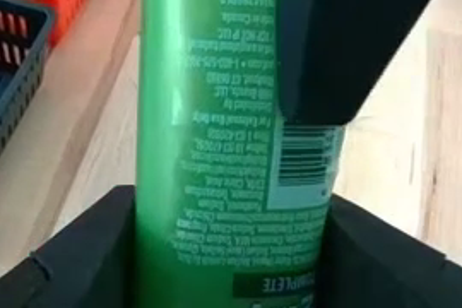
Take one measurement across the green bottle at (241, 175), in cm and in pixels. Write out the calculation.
Real size ~ 3.1 cm
Edge pixels: (138, 171), (333, 180)
Size in the image = sqrt((333 - 138)**2 + (180 - 171)**2) = 195 px
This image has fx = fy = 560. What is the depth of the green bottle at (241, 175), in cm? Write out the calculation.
Distance = focal length * real size / size in the image = 560 * 3.1 / 195 = 8.9 cm
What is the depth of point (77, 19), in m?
0.352
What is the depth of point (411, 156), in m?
0.304
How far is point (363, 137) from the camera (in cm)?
31.1
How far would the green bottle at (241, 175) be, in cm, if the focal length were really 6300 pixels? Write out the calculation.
Distance = focal length * real size / size in the image = 6300 * 3.1 / 195 = 100.2 cm
